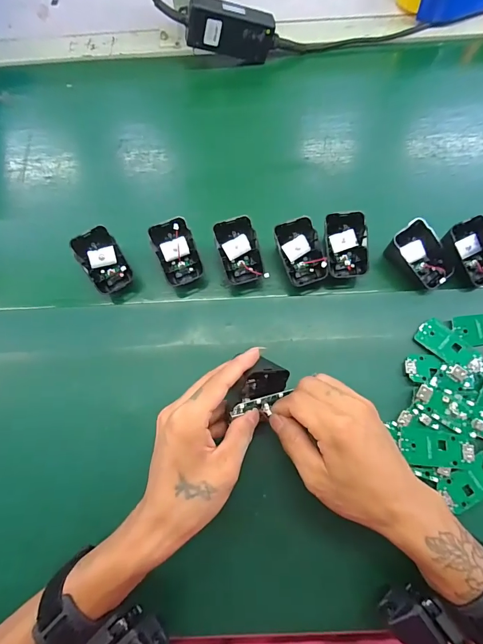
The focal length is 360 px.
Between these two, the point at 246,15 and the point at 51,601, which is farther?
the point at 246,15

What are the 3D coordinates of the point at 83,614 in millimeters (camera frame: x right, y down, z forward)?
(-107, 198, 244)

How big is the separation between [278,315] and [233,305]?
0.05 metres

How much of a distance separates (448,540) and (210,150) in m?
0.54

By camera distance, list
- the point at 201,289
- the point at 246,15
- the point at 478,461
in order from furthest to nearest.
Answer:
the point at 246,15
the point at 201,289
the point at 478,461

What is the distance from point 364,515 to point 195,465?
12.5cm

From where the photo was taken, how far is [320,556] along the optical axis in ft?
1.03

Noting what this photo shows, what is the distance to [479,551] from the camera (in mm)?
259

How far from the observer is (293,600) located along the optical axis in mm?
305

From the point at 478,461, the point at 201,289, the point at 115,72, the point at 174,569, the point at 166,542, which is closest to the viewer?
the point at 166,542

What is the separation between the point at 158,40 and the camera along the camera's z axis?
54.3cm

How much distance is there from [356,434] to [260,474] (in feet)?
0.39

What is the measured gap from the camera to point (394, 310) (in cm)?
37.5

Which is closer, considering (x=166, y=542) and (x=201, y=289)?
(x=166, y=542)

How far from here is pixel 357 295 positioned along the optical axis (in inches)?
15.05

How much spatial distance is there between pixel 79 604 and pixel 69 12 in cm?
80.9

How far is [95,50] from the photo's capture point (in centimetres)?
54.4

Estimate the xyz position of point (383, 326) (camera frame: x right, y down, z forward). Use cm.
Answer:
(14.5, 0.4, 37.0)

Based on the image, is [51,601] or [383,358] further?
[383,358]

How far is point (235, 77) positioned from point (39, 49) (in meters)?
0.31

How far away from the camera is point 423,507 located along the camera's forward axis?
26.1 centimetres

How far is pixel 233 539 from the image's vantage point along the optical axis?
315 millimetres

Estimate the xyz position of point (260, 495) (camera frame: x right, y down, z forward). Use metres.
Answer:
(0.017, 0.158, 0.329)
